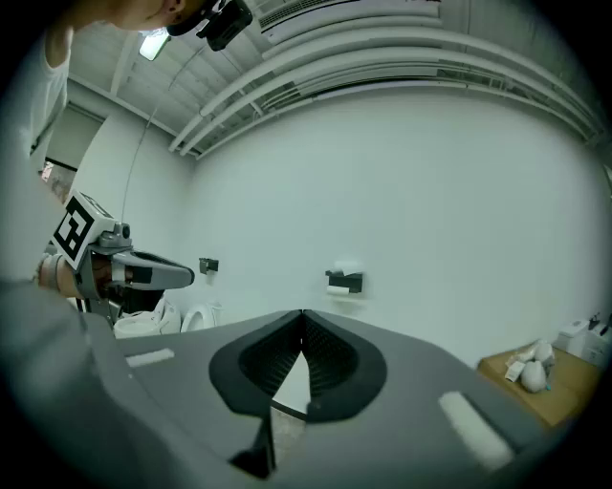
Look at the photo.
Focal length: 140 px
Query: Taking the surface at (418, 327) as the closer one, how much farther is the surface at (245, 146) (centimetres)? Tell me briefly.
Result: Just about 81.9 cm.
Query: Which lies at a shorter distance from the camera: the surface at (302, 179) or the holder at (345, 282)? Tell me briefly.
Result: The holder at (345, 282).
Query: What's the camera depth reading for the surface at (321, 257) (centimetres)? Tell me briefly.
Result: Roughly 76.6 cm.
